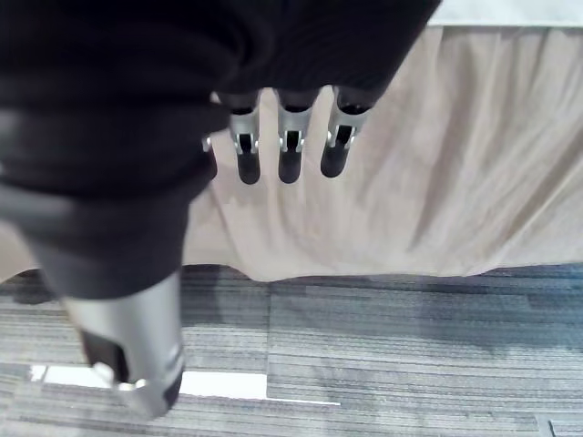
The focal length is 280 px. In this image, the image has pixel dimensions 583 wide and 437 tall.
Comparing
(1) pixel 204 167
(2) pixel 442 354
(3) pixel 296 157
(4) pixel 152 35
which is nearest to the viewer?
(4) pixel 152 35

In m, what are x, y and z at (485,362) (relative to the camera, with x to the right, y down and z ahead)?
(0.292, 0.186, 0.415)

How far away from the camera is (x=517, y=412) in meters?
0.386

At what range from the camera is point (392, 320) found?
17.59 inches

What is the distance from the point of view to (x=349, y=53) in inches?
2.70

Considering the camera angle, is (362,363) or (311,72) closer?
(311,72)

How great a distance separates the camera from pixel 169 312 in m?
0.072

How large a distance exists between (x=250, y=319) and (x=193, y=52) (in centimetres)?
44.8

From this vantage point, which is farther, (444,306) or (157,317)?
(444,306)

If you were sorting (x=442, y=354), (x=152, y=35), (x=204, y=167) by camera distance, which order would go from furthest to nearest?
(x=442, y=354), (x=204, y=167), (x=152, y=35)

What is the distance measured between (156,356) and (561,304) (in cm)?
59.9

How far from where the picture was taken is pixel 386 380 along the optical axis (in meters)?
0.413

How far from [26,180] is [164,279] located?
0.103 feet

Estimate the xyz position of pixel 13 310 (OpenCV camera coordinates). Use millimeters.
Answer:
(-476, 133, 497)

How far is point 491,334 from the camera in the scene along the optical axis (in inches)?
16.97

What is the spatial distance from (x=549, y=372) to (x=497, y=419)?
106mm

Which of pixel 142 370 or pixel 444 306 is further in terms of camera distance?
pixel 444 306

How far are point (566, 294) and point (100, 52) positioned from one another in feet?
2.085

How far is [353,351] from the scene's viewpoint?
1.416 feet

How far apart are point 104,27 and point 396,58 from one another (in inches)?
2.47

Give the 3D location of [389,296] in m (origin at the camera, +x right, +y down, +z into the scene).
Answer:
(0.171, 0.099, 0.463)

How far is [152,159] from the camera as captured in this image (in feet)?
0.176

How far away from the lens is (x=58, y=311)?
0.491m
